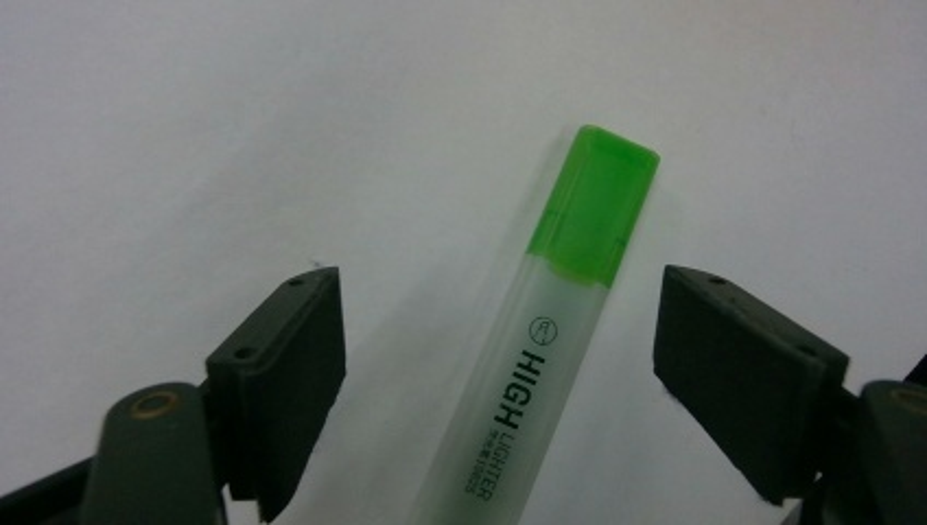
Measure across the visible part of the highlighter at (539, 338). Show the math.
Actual size ≈ 2.6 cm
Endpoints: (496, 322), (584, 355)
Apparent size = √((584 − 496)² + (355 − 322)²) = 94 px
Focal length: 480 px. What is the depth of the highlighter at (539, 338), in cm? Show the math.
Distance from the camera = focal length × actual size ÷ apparent size = 480 × 2.6 ÷ 94 = 13.3 cm
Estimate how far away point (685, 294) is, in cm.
8.9
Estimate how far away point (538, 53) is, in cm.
14.6
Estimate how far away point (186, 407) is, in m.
0.062
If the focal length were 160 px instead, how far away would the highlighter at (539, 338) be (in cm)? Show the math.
Distance from the camera = focal length × actual size ÷ apparent size = 160 × 2.6 ÷ 94 = 4.4 cm
